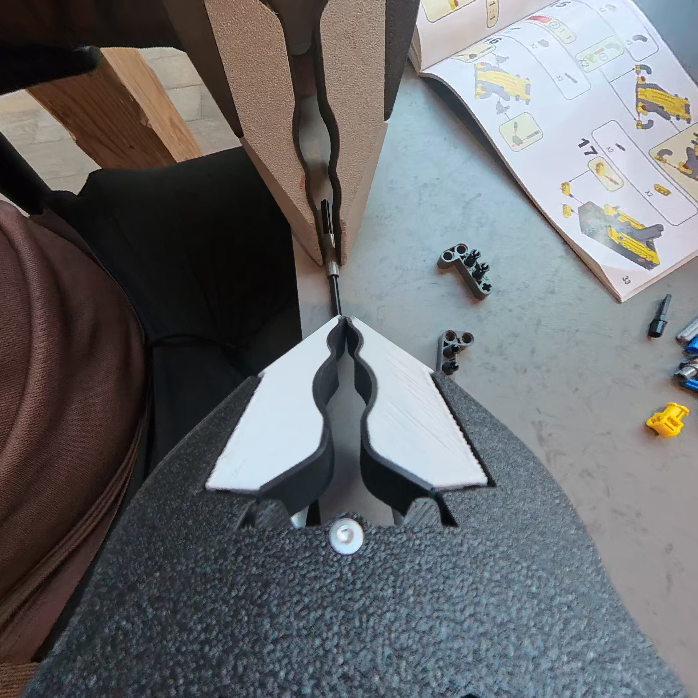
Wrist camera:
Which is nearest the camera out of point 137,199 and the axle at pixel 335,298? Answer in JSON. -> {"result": "axle at pixel 335,298"}
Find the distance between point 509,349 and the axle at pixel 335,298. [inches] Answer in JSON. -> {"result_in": 3.6}
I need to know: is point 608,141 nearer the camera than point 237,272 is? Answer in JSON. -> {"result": true}
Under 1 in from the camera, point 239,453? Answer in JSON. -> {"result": false}
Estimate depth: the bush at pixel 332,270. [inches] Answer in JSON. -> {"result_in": 6.1}
